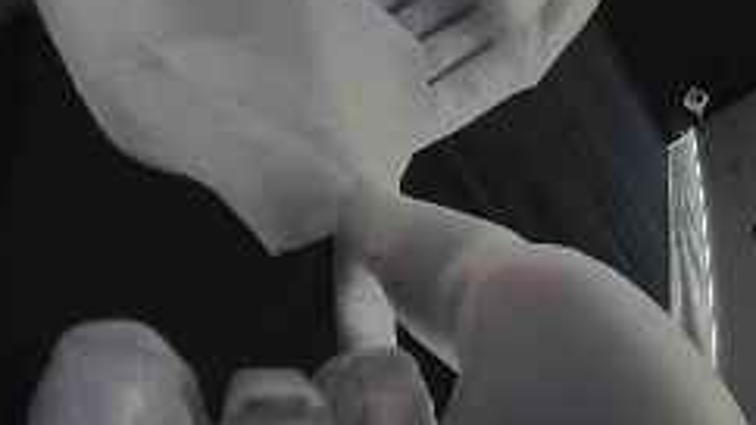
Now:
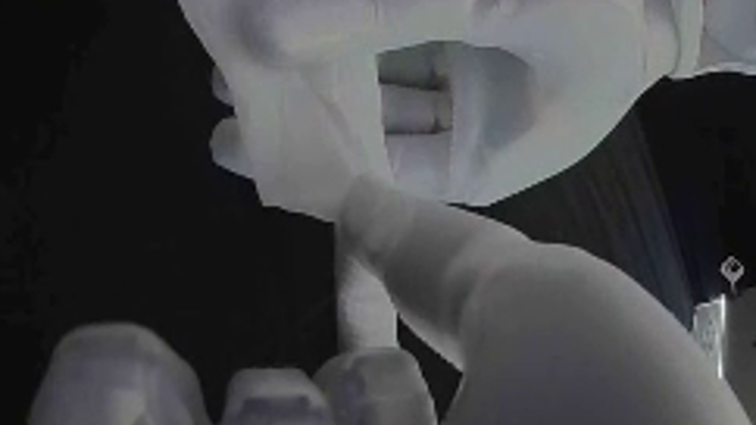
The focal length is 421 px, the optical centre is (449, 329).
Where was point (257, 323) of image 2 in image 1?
[249, 300]
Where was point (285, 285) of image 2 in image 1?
[267, 255]
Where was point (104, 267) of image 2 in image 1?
[95, 309]
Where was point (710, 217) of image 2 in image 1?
[664, 54]
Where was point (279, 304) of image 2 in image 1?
[265, 275]
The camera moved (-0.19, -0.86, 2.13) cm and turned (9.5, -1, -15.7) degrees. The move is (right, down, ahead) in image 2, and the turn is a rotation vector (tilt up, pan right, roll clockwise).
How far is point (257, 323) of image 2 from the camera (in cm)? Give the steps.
In image 1: (249, 300)
Lens distortion: too large to triangulate
Depth ≈ 58.4 cm
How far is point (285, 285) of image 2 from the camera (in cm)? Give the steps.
In image 1: (267, 255)
Lens distortion: too large to triangulate
Depth ≈ 62.6 cm
